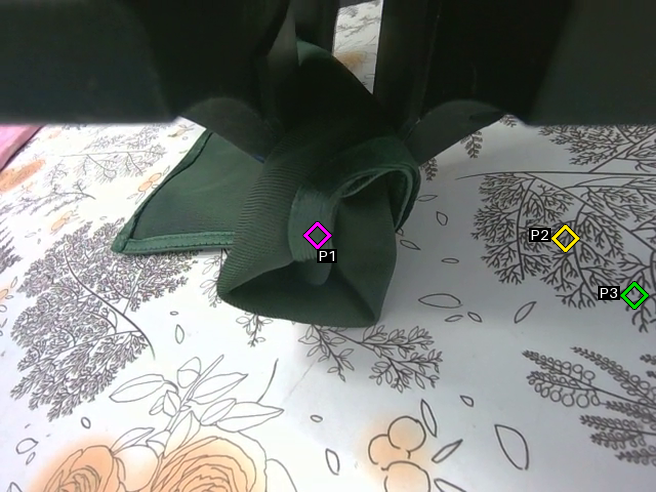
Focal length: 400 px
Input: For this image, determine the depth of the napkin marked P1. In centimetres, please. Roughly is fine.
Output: 10 centimeters
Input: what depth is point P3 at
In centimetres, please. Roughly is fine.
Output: 9 centimeters
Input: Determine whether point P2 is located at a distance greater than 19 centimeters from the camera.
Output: nope
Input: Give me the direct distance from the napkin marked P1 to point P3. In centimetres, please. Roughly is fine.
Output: 7 centimeters
